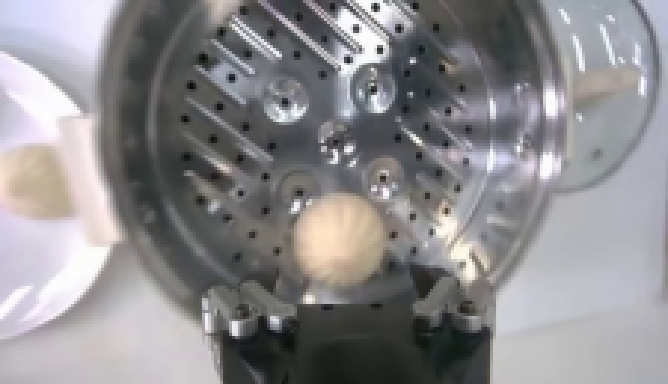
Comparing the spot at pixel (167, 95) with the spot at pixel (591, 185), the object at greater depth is the spot at pixel (591, 185).
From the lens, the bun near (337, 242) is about 25 centimeters away.
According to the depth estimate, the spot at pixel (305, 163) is 28 centimeters from the camera.
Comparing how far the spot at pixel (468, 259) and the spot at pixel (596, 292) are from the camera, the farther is the spot at pixel (596, 292).
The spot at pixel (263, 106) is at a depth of 27 centimeters.
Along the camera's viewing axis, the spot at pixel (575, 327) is 55 centimeters out.
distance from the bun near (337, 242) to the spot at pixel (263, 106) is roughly 12 centimeters
